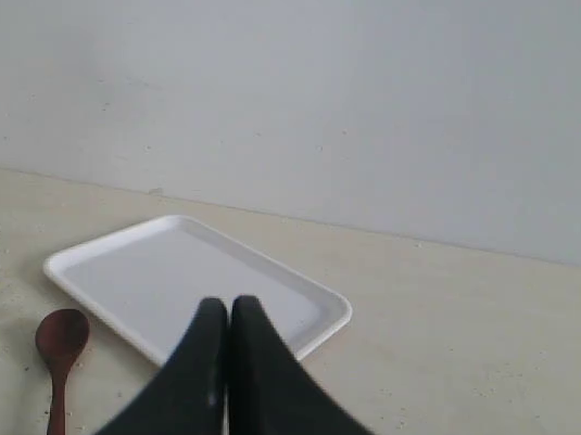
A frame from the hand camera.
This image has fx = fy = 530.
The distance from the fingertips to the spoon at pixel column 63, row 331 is 35.2 cm.
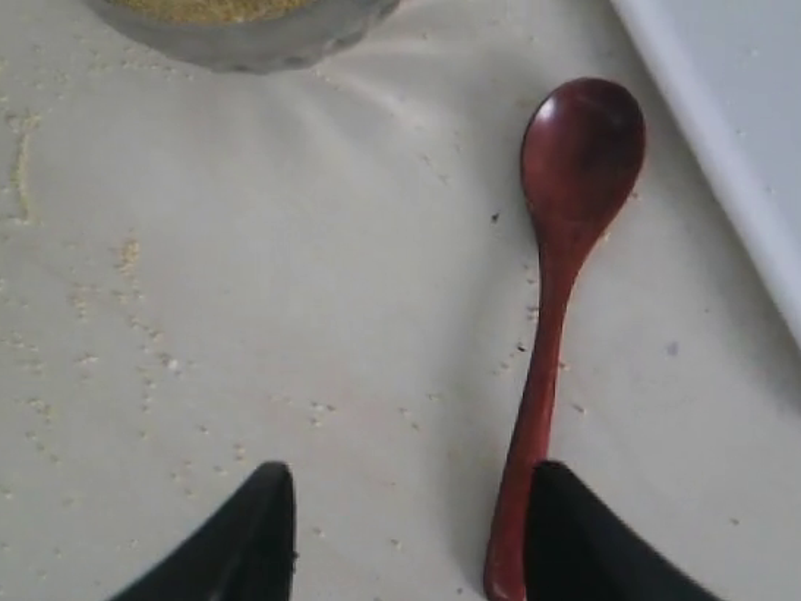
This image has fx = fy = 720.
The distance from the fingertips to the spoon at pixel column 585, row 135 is 17.0 cm.
